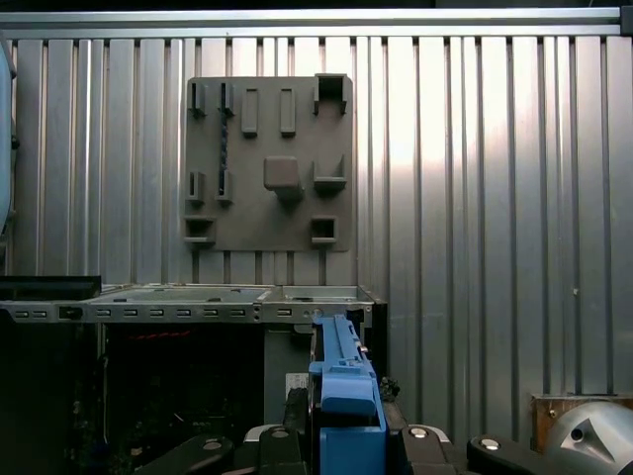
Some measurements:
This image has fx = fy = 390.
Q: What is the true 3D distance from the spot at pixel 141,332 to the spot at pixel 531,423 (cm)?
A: 46.5 centimeters
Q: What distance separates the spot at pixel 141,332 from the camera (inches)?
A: 12.8 inches
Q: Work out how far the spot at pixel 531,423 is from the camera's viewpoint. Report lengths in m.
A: 0.480 meters
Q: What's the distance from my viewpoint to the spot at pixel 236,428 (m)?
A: 0.465 meters
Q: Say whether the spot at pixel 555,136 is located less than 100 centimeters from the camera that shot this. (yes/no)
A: Yes
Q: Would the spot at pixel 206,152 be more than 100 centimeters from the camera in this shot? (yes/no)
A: No
